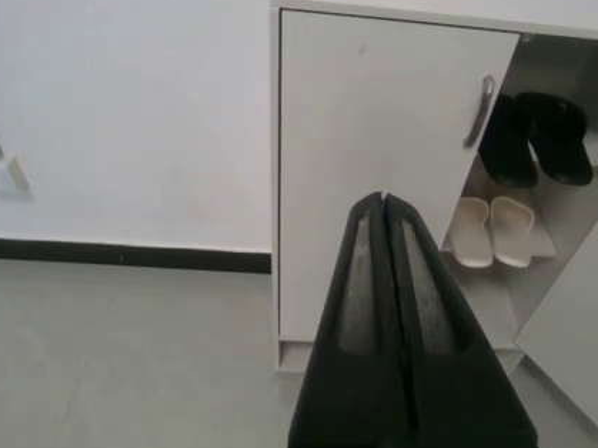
So how far away from us is the point at (209, 316) in this picture (mm)? Roughly is fine. Digits only.
1231
Which sits further from the lens, the point at (497, 287) or the point at (360, 183)?
point at (497, 287)
Please report the distance between the lens and the point at (521, 377). Answer in mm. Roughly is fine. Digits only.
1133
Could you figure out which of the point at (83, 425) and the point at (100, 284) is farther away?
point at (100, 284)
Under 500 mm from the camera, the point at (251, 94)? Write 1 for yes and 0 for no.
0
